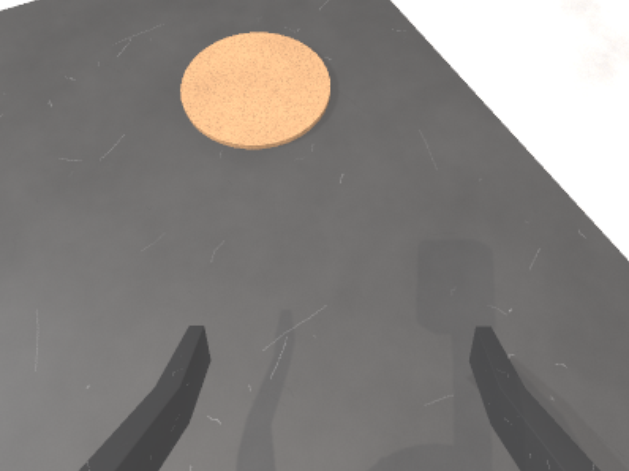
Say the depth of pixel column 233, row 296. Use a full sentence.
Pixel column 233, row 296 appears at a camera distance of 23.4 cm.
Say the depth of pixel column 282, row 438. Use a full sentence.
Pixel column 282, row 438 appears at a camera distance of 20.5 cm.
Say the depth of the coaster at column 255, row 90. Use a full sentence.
The coaster at column 255, row 90 appears at a camera distance of 28.7 cm.
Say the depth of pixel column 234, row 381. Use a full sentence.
Pixel column 234, row 381 appears at a camera distance of 21.6 cm.
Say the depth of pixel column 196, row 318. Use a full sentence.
Pixel column 196, row 318 appears at a camera distance of 22.9 cm.
